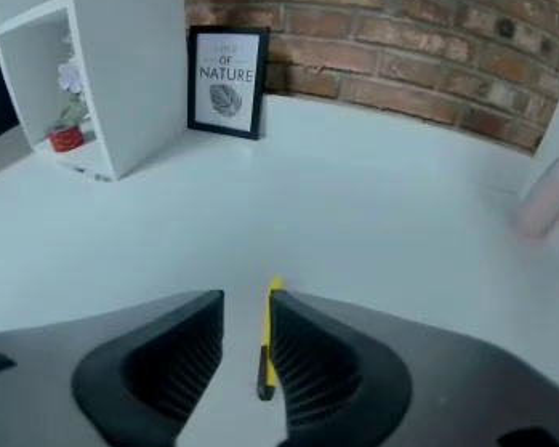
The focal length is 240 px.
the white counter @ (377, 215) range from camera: 31.9 cm
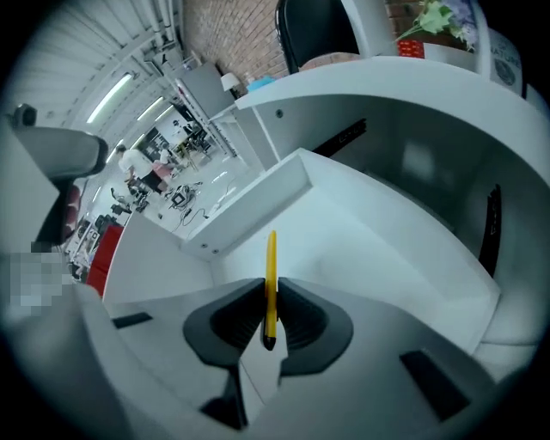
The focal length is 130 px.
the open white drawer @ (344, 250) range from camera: 17.9 cm
